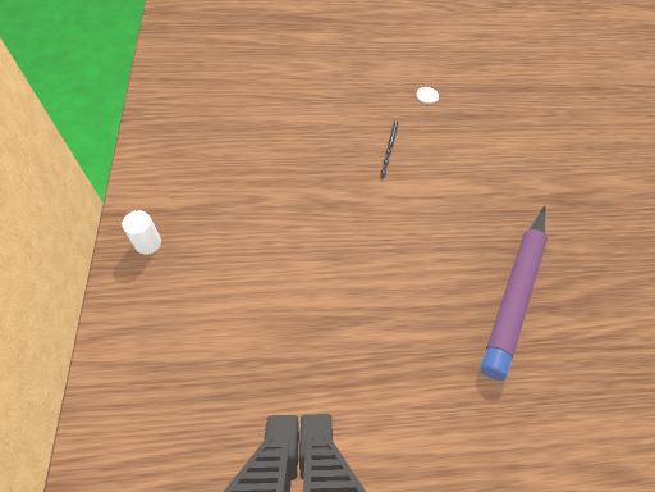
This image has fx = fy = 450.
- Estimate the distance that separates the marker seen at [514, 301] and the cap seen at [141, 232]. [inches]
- 10 inches.
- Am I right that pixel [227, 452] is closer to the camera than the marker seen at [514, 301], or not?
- Yes.
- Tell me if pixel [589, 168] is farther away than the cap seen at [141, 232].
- Yes.
